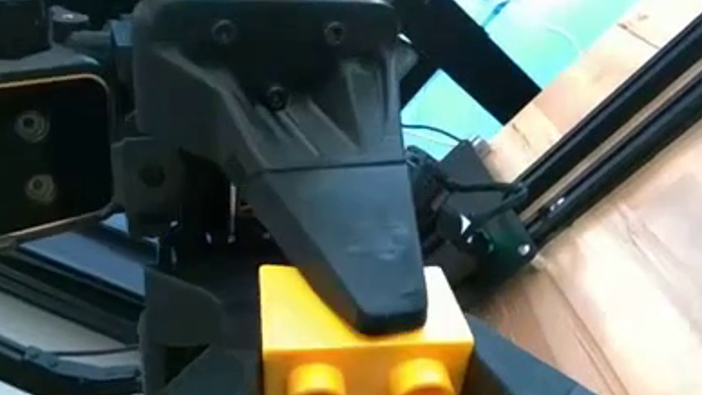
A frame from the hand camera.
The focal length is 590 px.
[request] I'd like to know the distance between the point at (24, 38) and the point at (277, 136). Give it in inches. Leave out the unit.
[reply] 3.4
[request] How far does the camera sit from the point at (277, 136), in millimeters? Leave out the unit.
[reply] 129
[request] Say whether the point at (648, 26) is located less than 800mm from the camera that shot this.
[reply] Yes.
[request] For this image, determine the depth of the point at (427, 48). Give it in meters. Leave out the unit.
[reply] 0.827
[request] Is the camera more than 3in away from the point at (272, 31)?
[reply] Yes.
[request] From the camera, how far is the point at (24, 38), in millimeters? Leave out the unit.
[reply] 158
